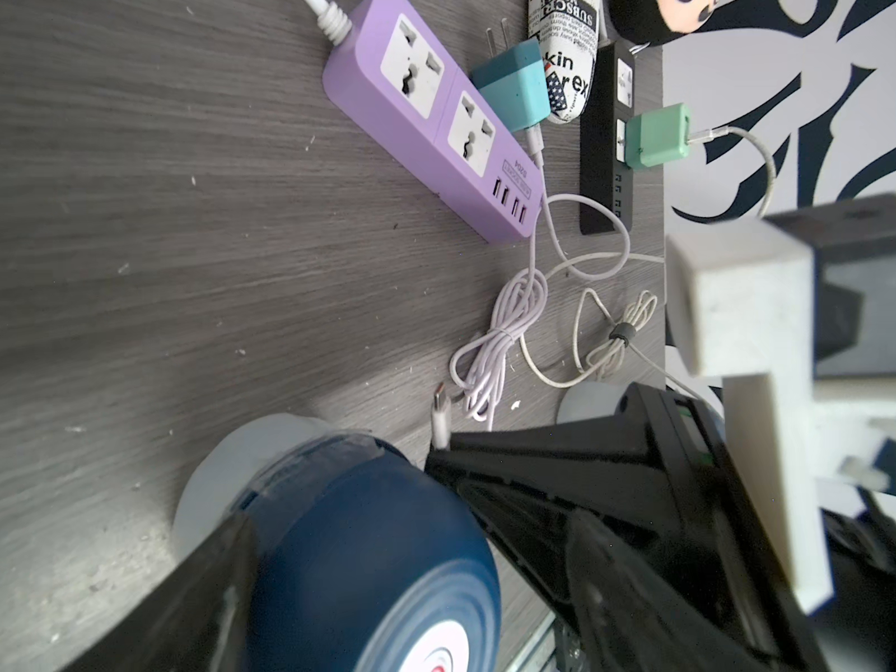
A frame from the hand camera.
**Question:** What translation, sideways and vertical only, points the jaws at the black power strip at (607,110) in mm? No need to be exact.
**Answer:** 185 millimetres right, 95 millimetres up

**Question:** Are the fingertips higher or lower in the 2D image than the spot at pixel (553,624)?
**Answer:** higher

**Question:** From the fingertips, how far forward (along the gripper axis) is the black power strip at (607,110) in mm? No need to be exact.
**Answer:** 322 millimetres

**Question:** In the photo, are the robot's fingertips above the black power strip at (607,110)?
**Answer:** no

